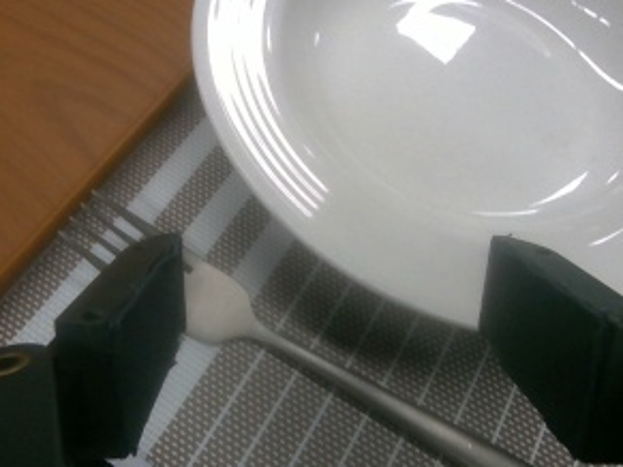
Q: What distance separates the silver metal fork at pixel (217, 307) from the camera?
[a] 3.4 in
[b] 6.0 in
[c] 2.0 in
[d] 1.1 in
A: [b] 6.0 in
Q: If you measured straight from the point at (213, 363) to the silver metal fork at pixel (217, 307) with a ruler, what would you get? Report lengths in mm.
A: 18 mm
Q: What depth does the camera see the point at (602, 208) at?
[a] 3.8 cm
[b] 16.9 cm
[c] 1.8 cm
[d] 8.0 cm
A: [b] 16.9 cm
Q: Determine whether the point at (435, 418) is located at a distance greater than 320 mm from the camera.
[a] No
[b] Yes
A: [a] No
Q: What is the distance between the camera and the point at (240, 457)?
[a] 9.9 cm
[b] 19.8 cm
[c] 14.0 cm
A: [c] 14.0 cm
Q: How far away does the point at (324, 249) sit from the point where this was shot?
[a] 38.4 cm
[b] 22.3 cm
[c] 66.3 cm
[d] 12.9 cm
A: [d] 12.9 cm
